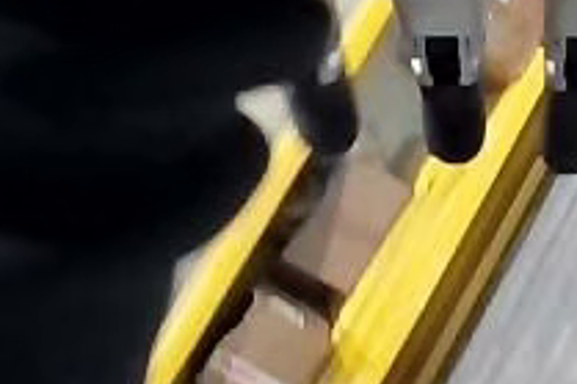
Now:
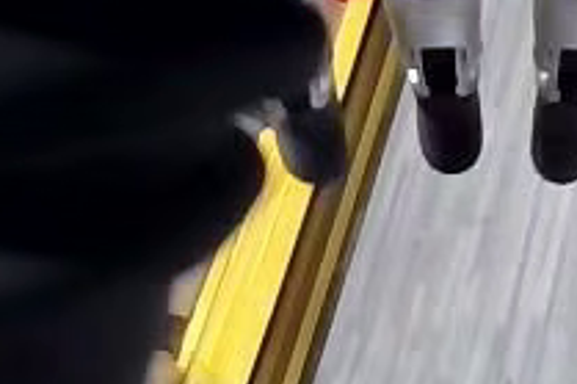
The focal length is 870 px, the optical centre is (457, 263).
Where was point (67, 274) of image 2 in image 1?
on the gripper
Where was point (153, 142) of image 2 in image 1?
on the gripper
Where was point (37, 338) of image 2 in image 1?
on the gripper
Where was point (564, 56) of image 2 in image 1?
on the gripper
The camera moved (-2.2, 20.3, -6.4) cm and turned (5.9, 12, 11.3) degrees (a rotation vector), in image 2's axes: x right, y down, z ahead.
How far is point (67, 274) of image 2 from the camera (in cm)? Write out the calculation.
In image 1: it moves with the camera, so can't triangulate
Estimated depth ≈ 7.5 cm
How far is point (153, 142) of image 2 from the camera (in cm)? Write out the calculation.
In image 1: it moves with the camera, so can't triangulate
Estimated depth ≈ 7.5 cm
